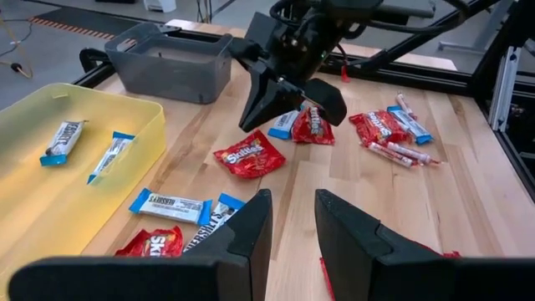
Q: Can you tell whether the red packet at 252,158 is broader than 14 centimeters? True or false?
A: false
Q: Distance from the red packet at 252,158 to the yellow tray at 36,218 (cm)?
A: 26.1 centimeters
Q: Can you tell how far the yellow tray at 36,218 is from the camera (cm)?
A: 30.3 centimeters
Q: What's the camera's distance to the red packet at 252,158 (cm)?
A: 38.2 centimeters
